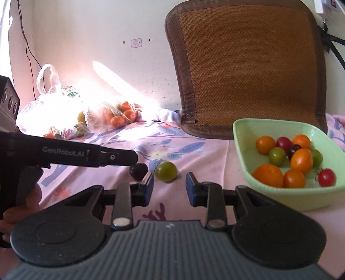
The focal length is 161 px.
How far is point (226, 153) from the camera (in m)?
0.25
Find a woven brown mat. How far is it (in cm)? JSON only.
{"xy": [248, 64], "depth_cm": 29.8}
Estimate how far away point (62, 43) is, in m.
0.43
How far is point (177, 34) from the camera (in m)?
0.32
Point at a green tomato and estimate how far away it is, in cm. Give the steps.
Location: (166, 171)
Opposite edges: (161, 162), (171, 182)
Size in pixels = √((171 - 161)² + (182 - 162)²) = 22 px
True size ≈ 2.8 cm
Depth = focal length × true size / size in pixels = 161 × 2.8 / 22 = 20.5 cm
